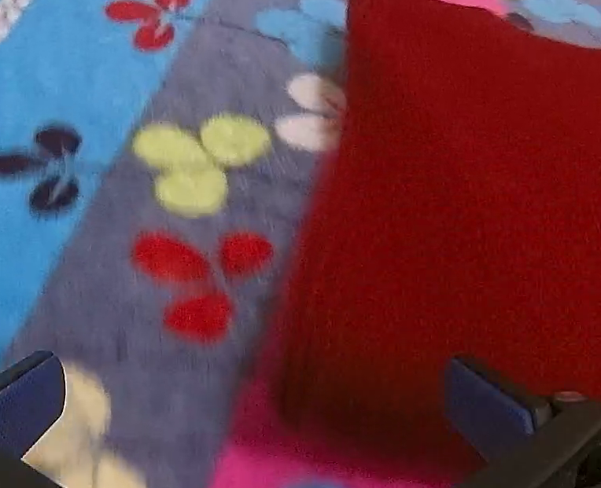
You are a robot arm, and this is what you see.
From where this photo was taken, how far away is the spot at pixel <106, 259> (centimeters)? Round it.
25 cm
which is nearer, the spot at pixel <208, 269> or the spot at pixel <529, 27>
The spot at pixel <208, 269>
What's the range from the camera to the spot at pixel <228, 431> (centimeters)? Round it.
23 cm
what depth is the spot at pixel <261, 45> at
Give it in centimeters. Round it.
34 cm
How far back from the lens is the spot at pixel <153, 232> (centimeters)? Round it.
27 cm
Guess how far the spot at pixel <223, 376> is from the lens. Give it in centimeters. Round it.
24 cm
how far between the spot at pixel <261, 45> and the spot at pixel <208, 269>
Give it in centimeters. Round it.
16 cm
